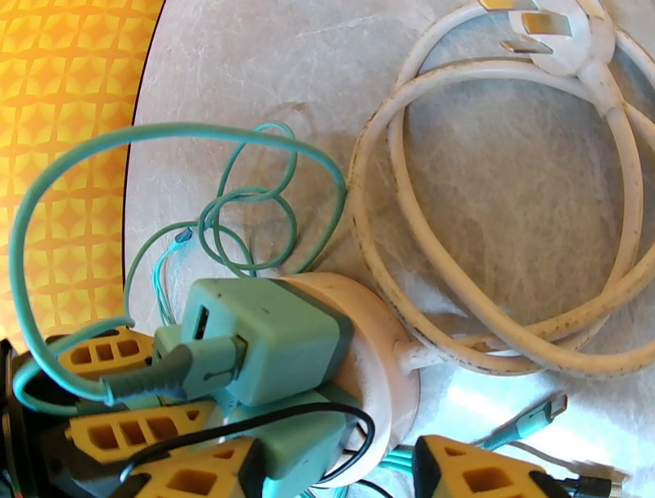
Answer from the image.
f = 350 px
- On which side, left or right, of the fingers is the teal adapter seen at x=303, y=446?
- Left
